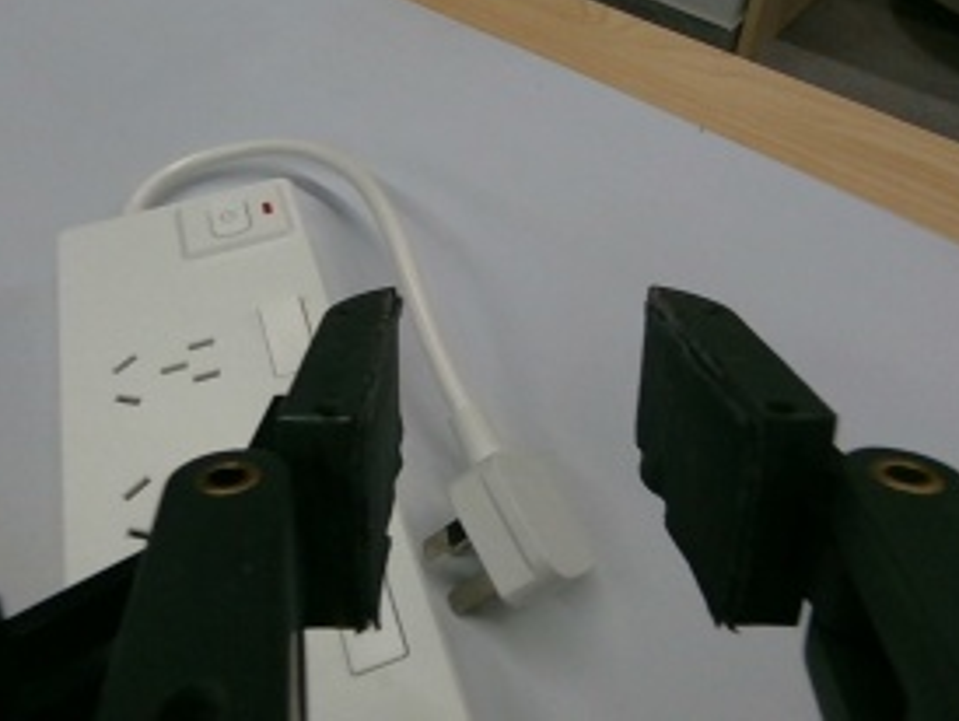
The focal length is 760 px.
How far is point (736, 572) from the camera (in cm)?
7.5
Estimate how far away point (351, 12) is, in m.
0.41
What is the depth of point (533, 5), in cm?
45.6
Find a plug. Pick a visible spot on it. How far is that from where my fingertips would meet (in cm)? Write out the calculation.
Where the fingertips would meet: pixel (517, 344), depth ≈ 11.2 cm
Plug: pixel (516, 530), depth ≈ 18.4 cm
Forward = object depth − fingertip depth = 18.4 − 11.2 = 7.2 cm
Right of the fingertips ≈ 0.5 cm
Down from the fingertips ≈ 4.9 cm
Distance = √(forward² + right² + down²) = √(7.2² + 0.5² + 4.9²) = 8.7 cm
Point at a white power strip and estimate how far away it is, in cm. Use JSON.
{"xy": [194, 302], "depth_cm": 24.7}
